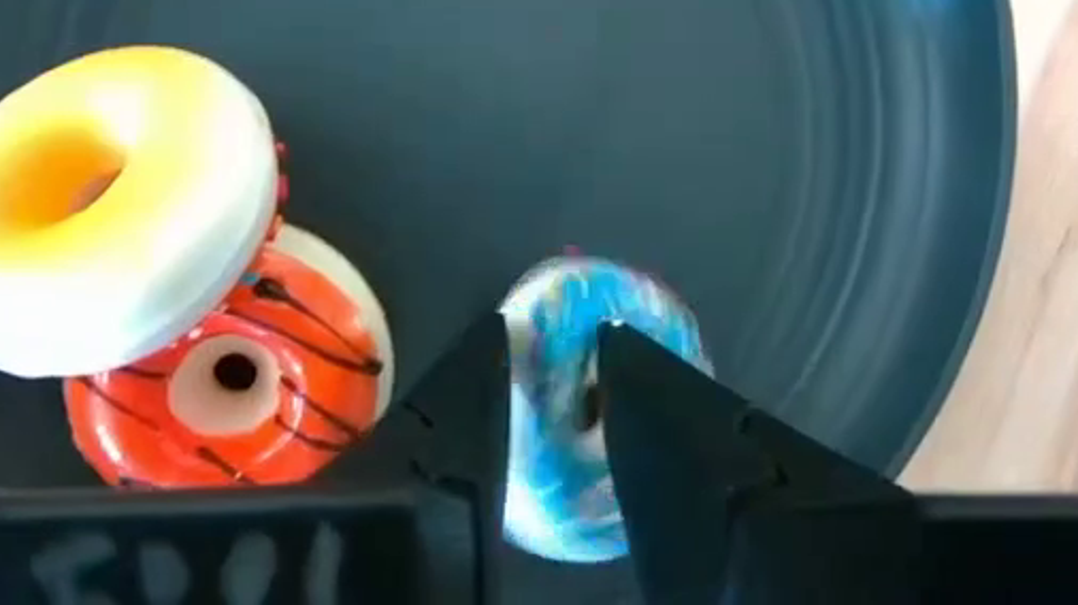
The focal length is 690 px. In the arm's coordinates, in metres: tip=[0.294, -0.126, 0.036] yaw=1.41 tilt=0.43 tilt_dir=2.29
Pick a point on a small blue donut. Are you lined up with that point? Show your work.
Small blue donut: at (584, 397)
Where the gripper would land: (563, 348)
Gap right in the picture ≈ 0.002 m
Gap up in the picture ≈ -0.007 m
Picture right, in the arm's axes = (cos(yaw), sin(yaw)) = (cos(1.41), sin(1.41)) = (0.160, 0.987)
Picture up, in the arm's axes = (-sin(yaw), cos(yaw)) = (-0.987, 0.160)
Move = gap right · picture right + gap up · picture up = 0.002 · (0.160, 0.987) + (-0.007) · (-0.987, 0.160) = (0.007, 0.001) m
Target = tip + move = (0.294, -0.126) + (0.007, 0.001) = (0.301, -0.125) m
Length of the move = √(0.007² + 0.001²) = 0.007 m
Lined up (within 0.02 m)? 0.007 < 0.02, so yes
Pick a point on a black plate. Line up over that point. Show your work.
Black plate: at (729, 94)
Where the gripper would land: (563, 348)
Gap right in the picture ≈ 0.061 m
Gap up in the picture ≈ 0.049 m
Picture right, in the arm's axes = (cos(yaw), sin(yaw)) = (cos(1.41), sin(1.41)) = (0.160, 0.987)
Picture up, in the arm's axes = (-sin(yaw), cos(yaw)) = (-0.987, 0.160)
Move = gap right · picture right + gap up · picture up = 0.061 · (0.160, 0.987) + 0.049 · (-0.987, 0.160) = (-0.039, 0.068) m
Target = tip + move = (0.294, -0.126) + (-0.039, 0.068) = (0.255, -0.058) m
Length of the move = √((-0.039)² + 0.068²) = 0.078 m
Lined up to begin with (within 0.02 m)? 0.078 ≥ 0.02, so no
